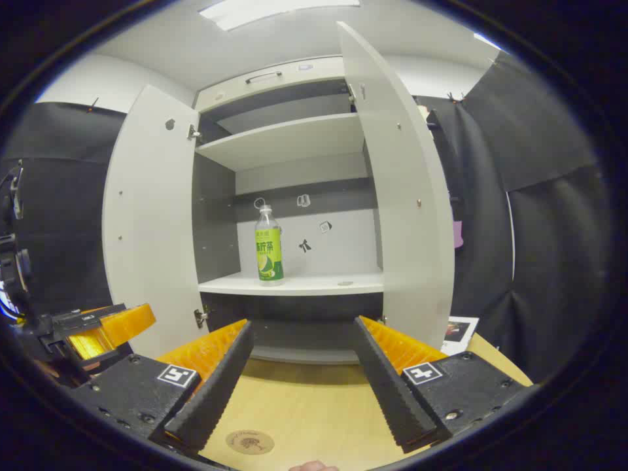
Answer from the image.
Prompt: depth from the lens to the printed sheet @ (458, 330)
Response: 46.6 cm

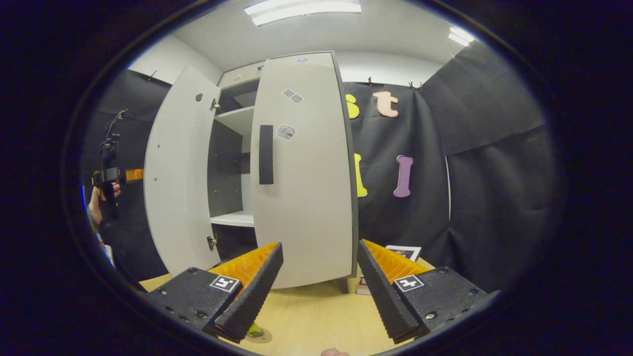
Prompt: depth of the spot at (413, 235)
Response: 84.7 cm

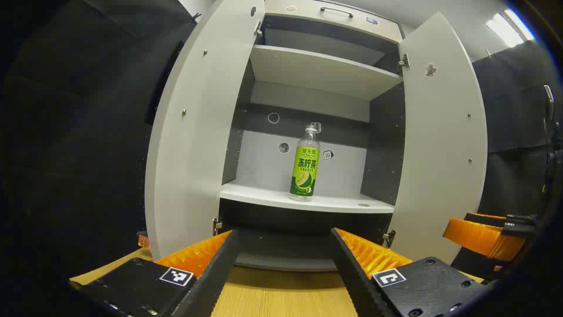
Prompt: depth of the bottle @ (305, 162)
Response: 43.2 cm

